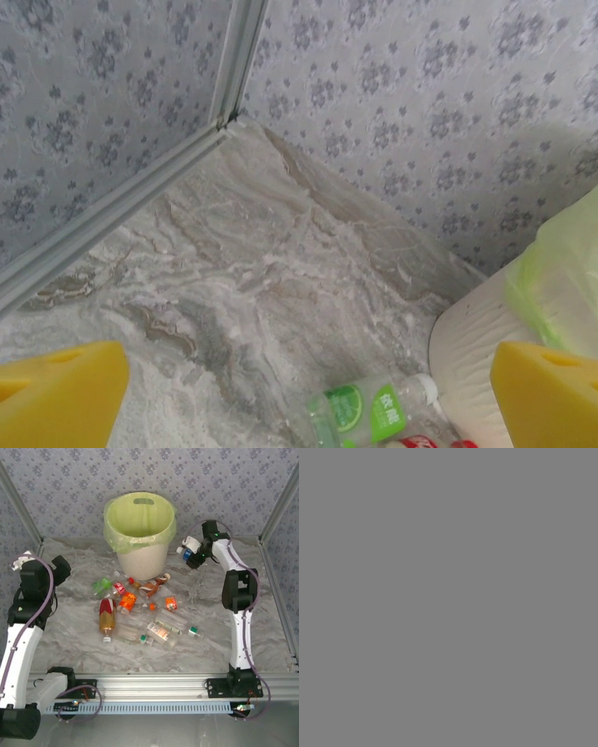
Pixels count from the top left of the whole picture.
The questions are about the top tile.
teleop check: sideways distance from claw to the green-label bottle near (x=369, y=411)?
The side offset from the fingertips to the green-label bottle near (x=369, y=411) works out to 5.9 cm right.
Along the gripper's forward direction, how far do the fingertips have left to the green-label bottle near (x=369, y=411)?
Projected onto the approach axis, the distance from the fingertips to the green-label bottle near (x=369, y=411) comes to 16.6 cm.
